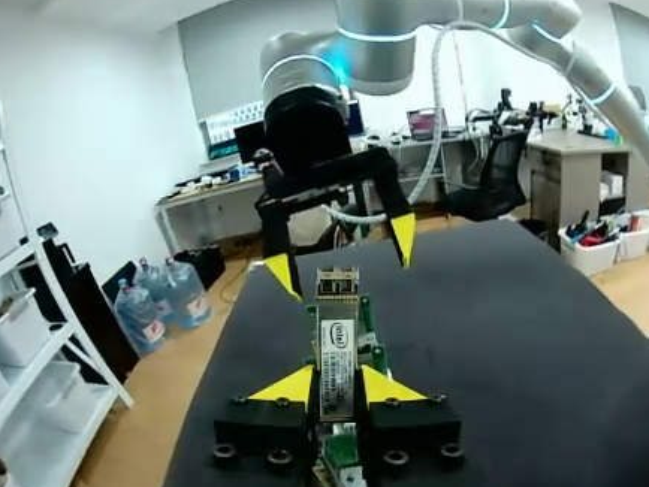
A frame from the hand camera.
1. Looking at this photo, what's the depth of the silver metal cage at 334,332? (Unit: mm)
107 millimetres.
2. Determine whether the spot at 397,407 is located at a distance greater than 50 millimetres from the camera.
Yes.
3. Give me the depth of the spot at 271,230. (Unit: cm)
27.1 centimetres.
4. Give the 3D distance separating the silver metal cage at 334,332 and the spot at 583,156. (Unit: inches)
86.4 inches.
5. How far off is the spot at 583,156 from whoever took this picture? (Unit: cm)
143.9 centimetres.
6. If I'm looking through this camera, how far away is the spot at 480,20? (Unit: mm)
309 millimetres.
